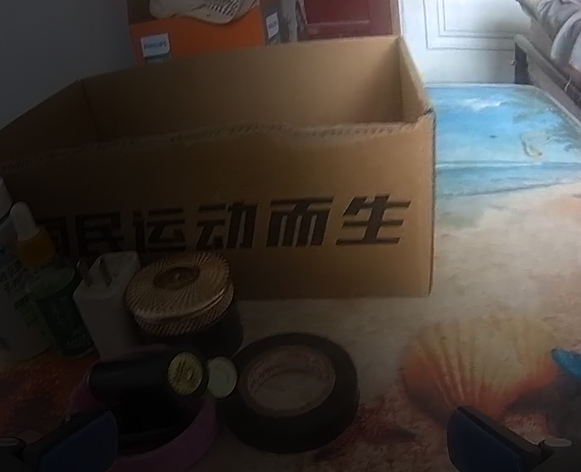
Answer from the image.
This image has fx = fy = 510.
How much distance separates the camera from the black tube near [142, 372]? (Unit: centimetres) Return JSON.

{"value_cm": 20.2}

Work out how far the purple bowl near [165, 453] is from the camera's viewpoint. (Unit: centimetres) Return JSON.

{"value_cm": 19.5}

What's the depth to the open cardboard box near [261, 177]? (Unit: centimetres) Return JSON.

{"value_cm": 25.5}

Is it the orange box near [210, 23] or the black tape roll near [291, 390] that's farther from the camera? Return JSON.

{"value": "orange box"}

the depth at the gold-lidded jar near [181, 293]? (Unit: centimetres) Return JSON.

{"value_cm": 24.7}

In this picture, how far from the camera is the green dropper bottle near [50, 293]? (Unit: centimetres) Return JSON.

{"value_cm": 25.4}

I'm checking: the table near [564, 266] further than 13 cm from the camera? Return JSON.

{"value": true}

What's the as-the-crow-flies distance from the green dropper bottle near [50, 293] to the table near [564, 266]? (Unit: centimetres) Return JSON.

{"value_cm": 30.3}

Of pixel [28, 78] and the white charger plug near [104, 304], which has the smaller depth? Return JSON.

{"value": "white charger plug near [104, 304]"}

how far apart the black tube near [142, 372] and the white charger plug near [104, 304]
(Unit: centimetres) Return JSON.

{"value_cm": 6.2}

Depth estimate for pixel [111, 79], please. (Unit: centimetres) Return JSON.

{"value_cm": 45.0}

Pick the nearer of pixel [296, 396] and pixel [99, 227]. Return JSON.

{"value": "pixel [296, 396]"}

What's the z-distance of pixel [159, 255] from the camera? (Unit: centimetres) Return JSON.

{"value_cm": 29.1}

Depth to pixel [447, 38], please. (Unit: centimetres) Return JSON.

{"value_cm": 193.0}

